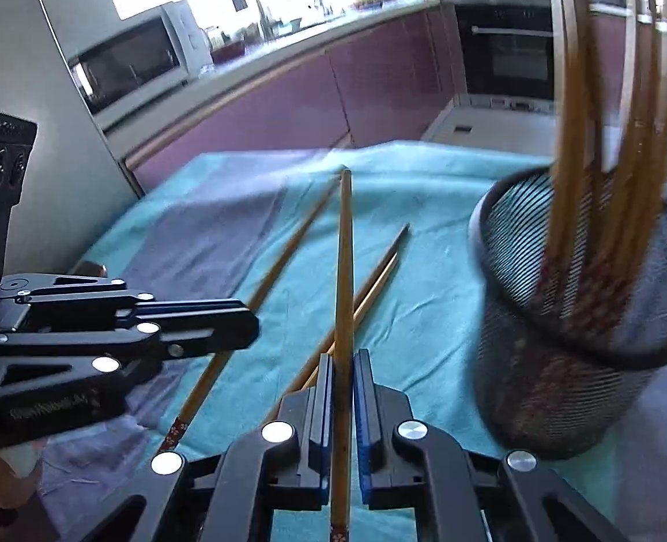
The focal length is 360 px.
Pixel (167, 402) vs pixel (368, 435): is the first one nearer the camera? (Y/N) N
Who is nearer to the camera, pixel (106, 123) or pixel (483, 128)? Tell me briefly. Pixel (106, 123), it seems.
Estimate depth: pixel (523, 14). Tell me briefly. Roughly 1.441 m.
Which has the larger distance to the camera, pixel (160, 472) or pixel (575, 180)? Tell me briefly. Looks like pixel (575, 180).
